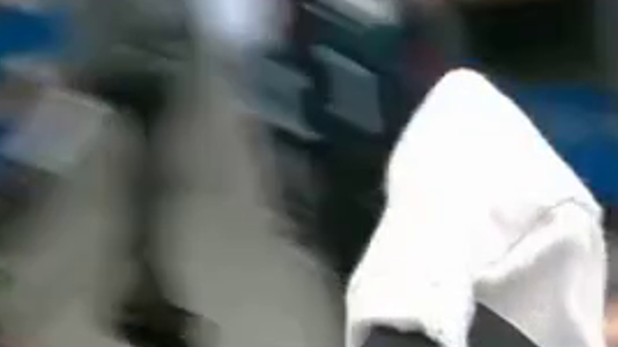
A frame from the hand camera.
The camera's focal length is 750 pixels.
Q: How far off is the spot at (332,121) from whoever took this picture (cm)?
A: 266.4 cm
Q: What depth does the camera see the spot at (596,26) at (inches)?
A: 98.0 in
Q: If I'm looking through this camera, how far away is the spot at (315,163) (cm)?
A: 285.8 cm
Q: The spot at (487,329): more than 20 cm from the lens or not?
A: nope
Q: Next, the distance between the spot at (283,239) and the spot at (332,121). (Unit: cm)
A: 75.8 cm
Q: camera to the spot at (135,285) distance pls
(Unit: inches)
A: 32.3 in
